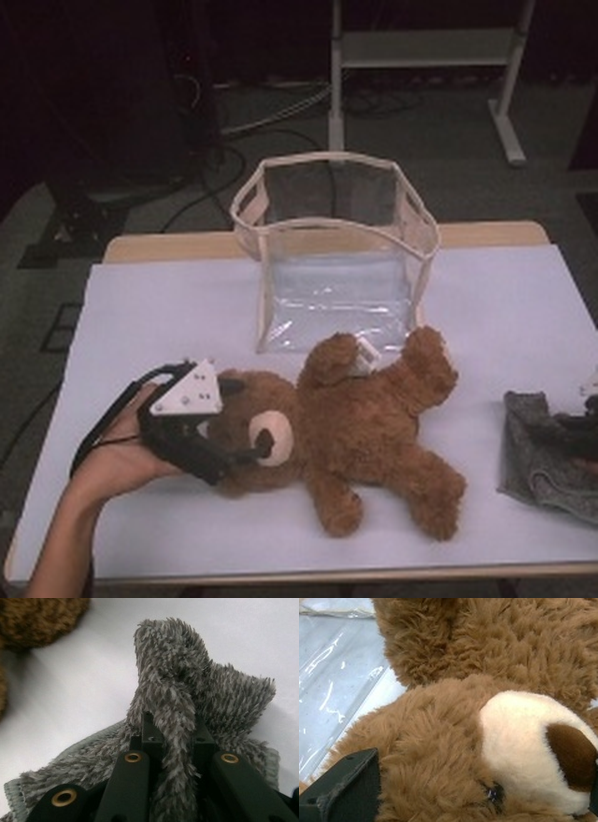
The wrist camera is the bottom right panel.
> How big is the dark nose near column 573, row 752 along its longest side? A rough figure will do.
1 inch.
